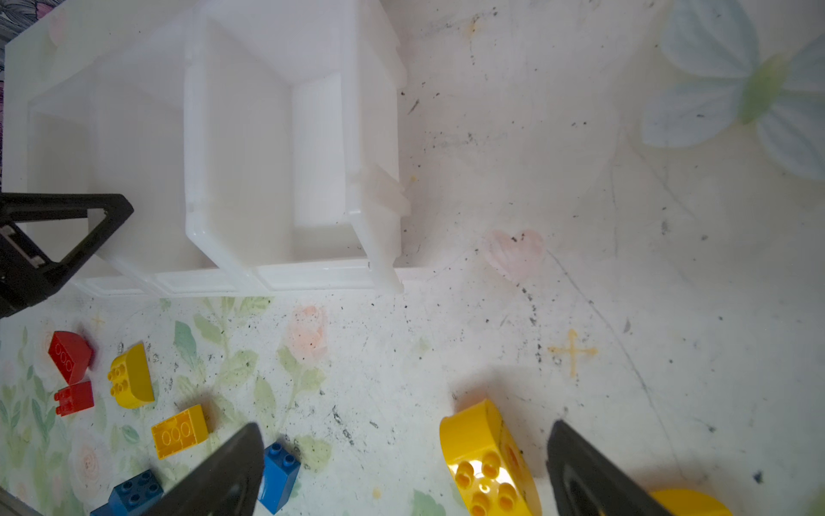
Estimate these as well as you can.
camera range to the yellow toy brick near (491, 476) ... 151 mm
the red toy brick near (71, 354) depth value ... 351 mm
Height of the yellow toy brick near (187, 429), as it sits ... 23 mm
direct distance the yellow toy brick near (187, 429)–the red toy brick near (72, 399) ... 221 mm
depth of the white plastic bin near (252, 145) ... 211 mm
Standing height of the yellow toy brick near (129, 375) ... 23 mm
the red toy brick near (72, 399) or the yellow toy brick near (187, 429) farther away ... the red toy brick
